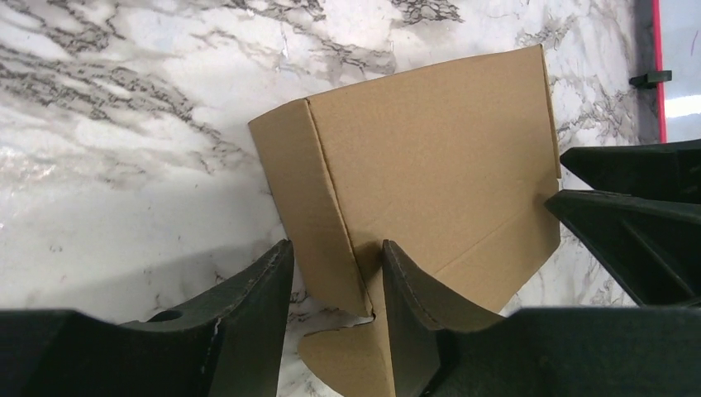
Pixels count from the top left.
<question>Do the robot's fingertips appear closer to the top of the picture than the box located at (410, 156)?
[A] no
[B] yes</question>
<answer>A</answer>
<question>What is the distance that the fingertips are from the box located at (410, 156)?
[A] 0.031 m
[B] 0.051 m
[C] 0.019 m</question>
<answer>B</answer>
